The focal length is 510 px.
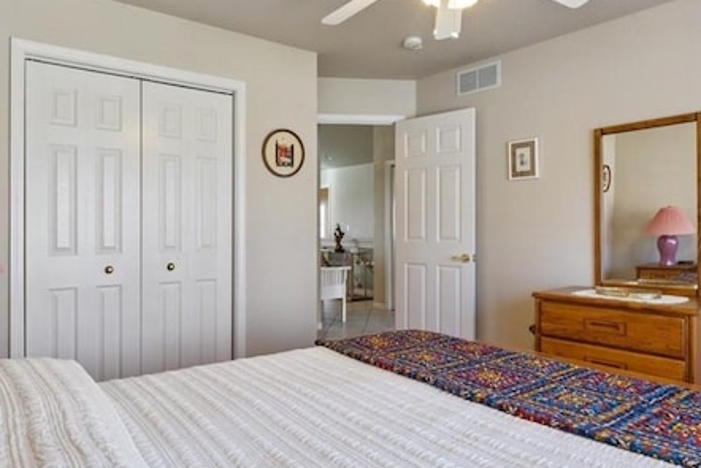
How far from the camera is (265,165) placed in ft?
10.9

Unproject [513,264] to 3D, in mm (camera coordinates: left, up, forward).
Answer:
(-1129, -211, 3565)

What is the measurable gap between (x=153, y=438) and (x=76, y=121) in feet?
6.87

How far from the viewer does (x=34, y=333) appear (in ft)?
8.17

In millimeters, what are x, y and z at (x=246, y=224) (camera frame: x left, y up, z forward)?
(671, 60, 3237)

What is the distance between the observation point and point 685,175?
2.77m

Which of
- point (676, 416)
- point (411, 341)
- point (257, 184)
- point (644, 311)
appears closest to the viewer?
point (676, 416)

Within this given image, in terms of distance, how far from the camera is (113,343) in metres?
2.74

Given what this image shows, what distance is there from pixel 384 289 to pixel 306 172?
4.04 meters

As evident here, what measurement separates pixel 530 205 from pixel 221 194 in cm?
205

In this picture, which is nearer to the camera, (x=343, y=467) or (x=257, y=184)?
(x=343, y=467)

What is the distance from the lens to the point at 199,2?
8.96ft

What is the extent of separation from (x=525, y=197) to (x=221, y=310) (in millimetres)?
2161

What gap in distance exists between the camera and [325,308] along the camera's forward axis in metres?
7.00

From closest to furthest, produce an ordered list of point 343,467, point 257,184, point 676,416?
point 343,467 → point 676,416 → point 257,184

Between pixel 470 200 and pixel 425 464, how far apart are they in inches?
111

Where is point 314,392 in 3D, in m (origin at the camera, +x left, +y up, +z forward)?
(0.11, -0.46, 1.46)

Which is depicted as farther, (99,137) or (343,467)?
(99,137)

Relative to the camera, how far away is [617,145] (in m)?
3.04

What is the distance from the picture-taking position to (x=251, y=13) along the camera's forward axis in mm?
2868

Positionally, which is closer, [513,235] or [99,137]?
[99,137]

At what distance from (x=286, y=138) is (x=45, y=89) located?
55.8 inches

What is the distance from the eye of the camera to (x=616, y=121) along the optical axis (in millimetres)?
3048
